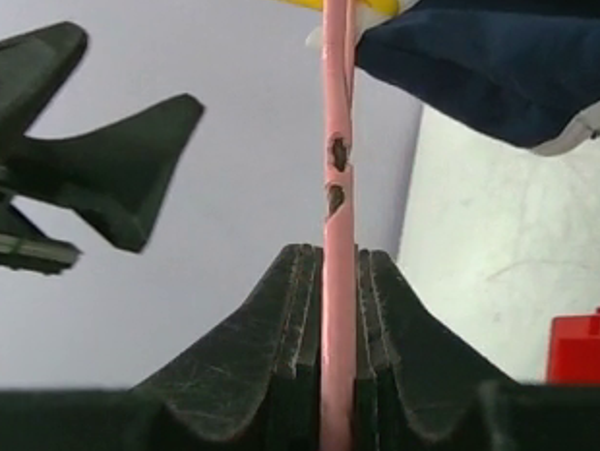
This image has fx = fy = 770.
Seen from the camera, pixel (450, 95) lies at a depth of 25.7 cm.
Between pixel (492, 59) and pixel (455, 258), the one that lies farther from the camera is pixel (455, 258).
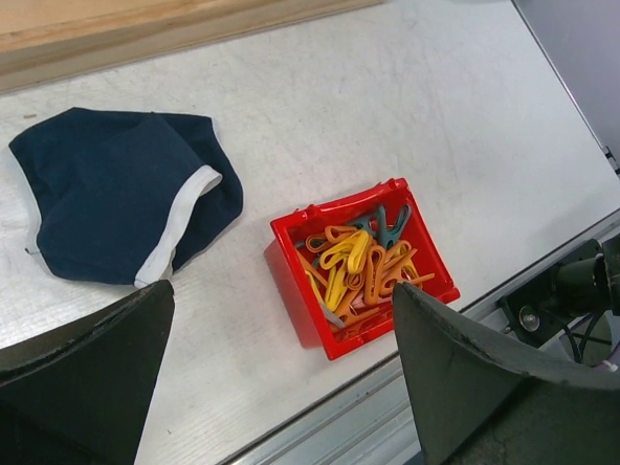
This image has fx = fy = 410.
Seen from the camera, pixel (52, 430) lies at a depth of 7.5 cm.
Between pixel (358, 37) and pixel (374, 207), the one that lies farther from the camera is pixel (358, 37).
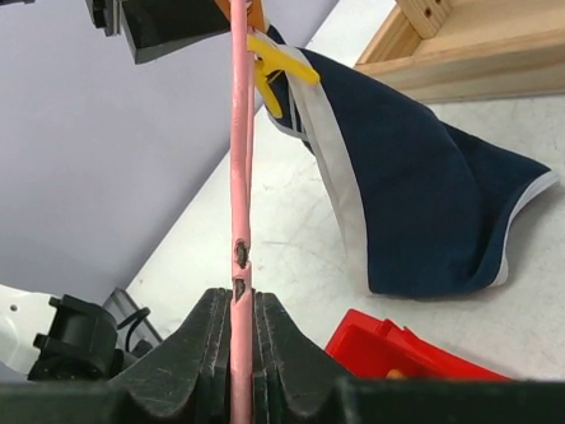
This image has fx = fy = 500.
Seen from the camera, pixel (228, 395) lies at a depth of 8.8 cm.
Between pixel (280, 241) and pixel (274, 344), the one that lies farther from the camera is pixel (280, 241).
